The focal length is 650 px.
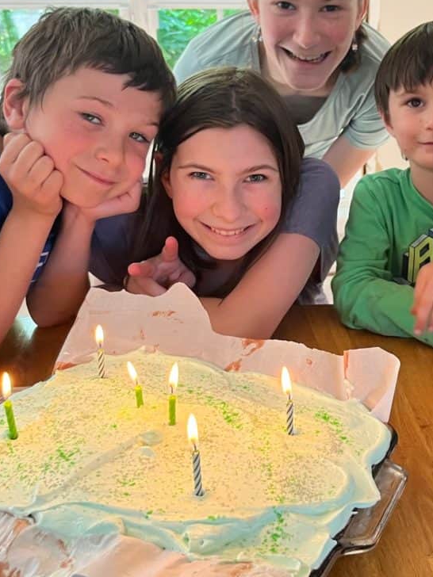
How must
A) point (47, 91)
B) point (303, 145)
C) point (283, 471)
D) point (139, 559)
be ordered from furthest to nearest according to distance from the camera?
point (303, 145), point (47, 91), point (283, 471), point (139, 559)

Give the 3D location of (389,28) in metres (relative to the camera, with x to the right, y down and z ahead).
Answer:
(0.84, -1.26, 3.07)

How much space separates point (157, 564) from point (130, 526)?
1.9 inches

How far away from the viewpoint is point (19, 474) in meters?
0.65

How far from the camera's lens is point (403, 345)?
1.01 meters

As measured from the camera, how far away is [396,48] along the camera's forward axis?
44.2 inches

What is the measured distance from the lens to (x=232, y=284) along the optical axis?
1.18 metres

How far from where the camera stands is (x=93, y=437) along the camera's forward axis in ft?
2.35

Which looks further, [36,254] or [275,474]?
[36,254]

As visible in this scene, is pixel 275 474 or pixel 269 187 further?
pixel 269 187

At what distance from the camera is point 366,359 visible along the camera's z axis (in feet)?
2.66

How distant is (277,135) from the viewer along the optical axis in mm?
1047

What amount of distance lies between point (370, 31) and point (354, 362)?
1134mm

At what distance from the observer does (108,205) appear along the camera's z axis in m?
1.07

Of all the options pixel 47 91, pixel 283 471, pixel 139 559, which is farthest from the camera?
pixel 47 91

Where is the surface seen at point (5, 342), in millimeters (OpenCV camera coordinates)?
(-345, 88, 1062)

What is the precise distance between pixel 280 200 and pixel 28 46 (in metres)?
0.48

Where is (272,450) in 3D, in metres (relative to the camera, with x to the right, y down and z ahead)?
(0.06, 0.17, 0.69)

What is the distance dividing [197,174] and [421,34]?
466 millimetres

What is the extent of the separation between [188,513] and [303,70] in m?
1.10

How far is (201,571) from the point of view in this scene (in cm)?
53

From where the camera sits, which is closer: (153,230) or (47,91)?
(47,91)

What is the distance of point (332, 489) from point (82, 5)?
297 cm
